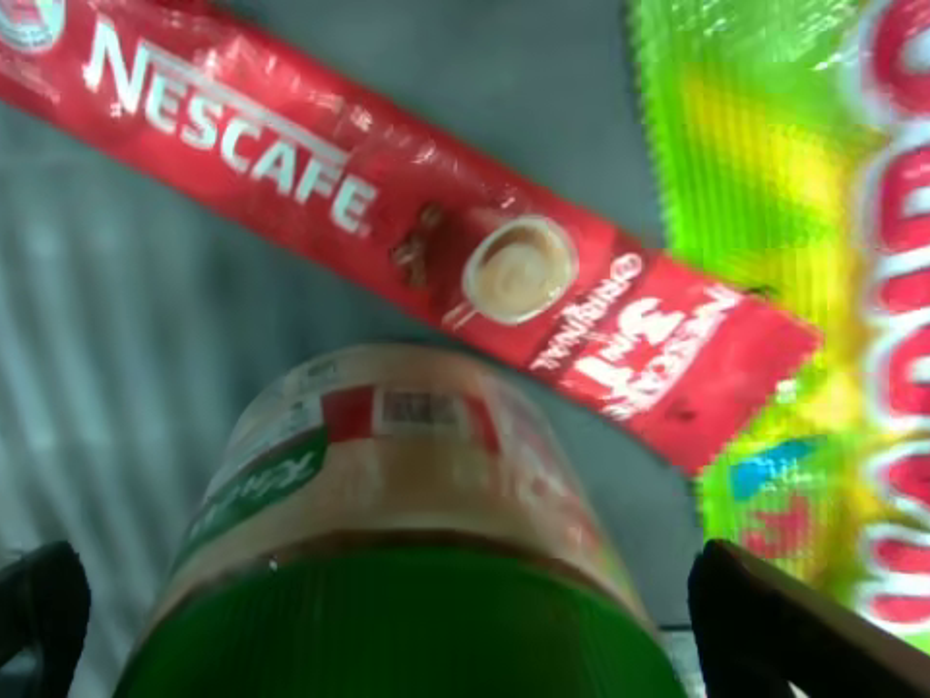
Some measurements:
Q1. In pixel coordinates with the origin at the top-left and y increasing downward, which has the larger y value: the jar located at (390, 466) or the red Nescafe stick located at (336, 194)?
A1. the jar

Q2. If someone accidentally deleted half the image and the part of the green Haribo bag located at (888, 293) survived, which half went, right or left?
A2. left

